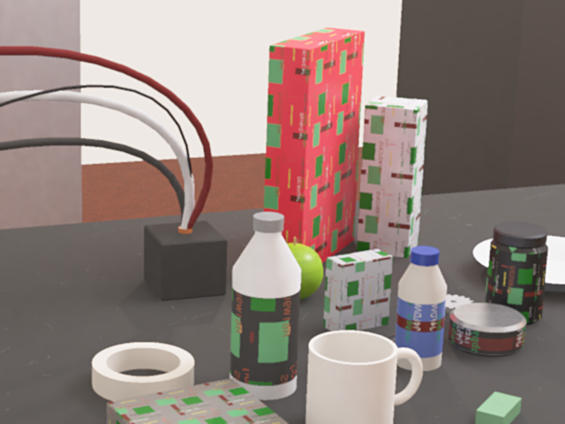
**Let me check the distance from the spot at (x=356, y=283) to the bottle located at (x=421, y=309). Use meters. Reply in plain English.**
approx 0.12 metres

**How far is the spot at (x=332, y=36) from me, looking through this camera in meters? Reply in plain English.**
Somewhere near 1.67 metres.

**The bottle located at (x=421, y=309) or the box located at (x=314, y=137), farther from camera? Reply in plain English.**
Farther: the box

**Let me check the distance from the box located at (x=314, y=137) to the spot at (x=332, y=36). Use meters. Reply in plain English.**
They're about 0.14 metres apart.

**Quick check: how far is the spot at (x=399, y=350) from the spot at (x=36, y=175) in meters? Reply in plain English.**
~2.90 metres

**The spot at (x=485, y=188) further away than the spot at (x=487, y=405)? True or false?**
true

**distance from camera to the spot at (x=302, y=102) in meters? Reply in plain English.**
Roughly 1.59 metres from the viewpoint.

**farther from camera: the spot at (x=356, y=283) or the spot at (x=36, y=175)? Reply in plain English.**
The spot at (x=36, y=175) is further away.

